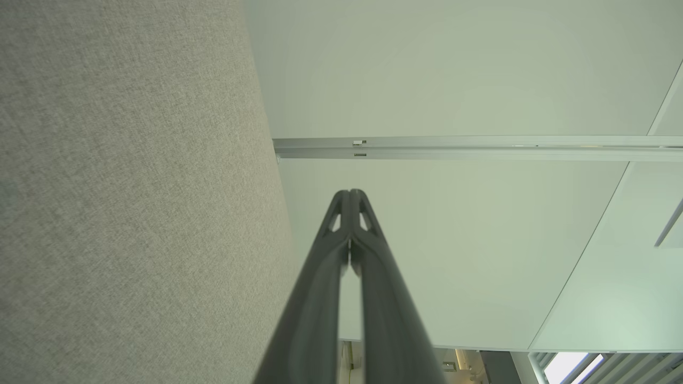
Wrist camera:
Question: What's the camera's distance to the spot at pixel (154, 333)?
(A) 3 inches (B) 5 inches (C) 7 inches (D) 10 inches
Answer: C

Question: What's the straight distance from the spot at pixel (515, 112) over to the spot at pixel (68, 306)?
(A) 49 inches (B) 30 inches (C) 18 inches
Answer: B

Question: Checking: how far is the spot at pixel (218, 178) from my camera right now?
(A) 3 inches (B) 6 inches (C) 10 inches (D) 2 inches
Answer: C

